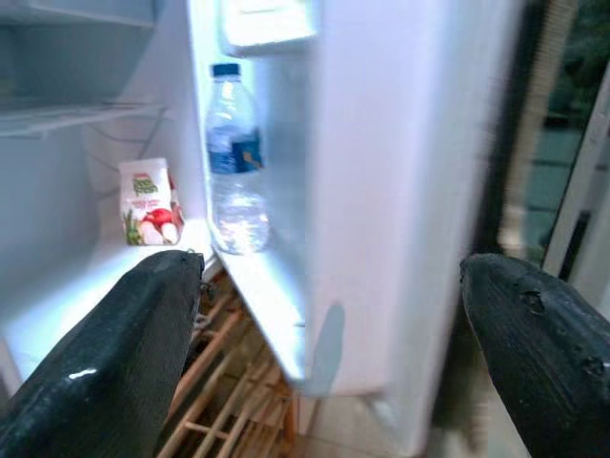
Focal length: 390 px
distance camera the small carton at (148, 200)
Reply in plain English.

Roughly 53.6 cm from the viewpoint.

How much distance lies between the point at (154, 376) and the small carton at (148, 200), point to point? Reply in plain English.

I get 50.6 cm.

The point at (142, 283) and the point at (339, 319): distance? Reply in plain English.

Best guess: 16.8 cm.

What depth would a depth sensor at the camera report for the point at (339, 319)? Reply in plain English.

Approximately 22.8 cm.

